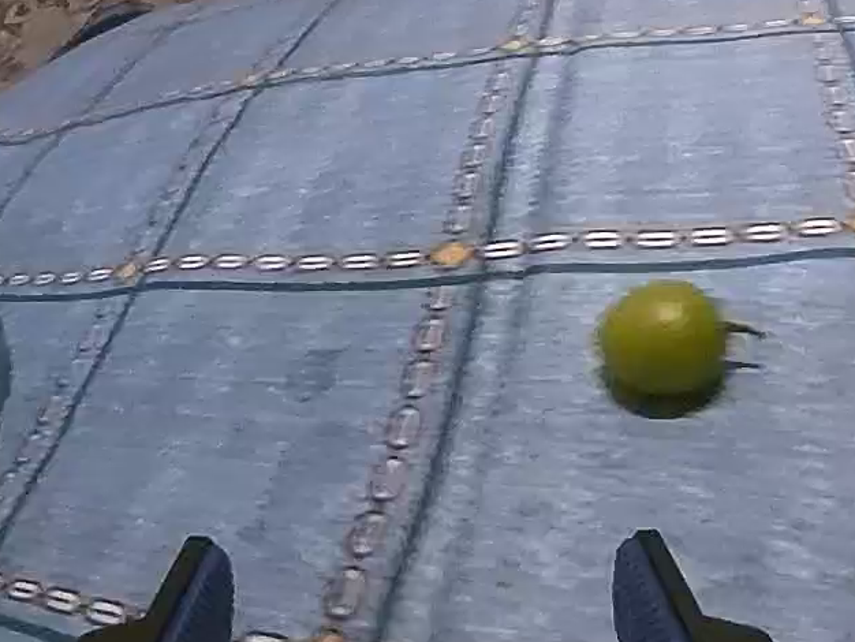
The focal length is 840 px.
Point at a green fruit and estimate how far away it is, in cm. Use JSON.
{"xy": [661, 343], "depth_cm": 18.7}
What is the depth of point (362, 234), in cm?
27.7
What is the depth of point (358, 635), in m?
0.178
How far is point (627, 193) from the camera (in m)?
0.252
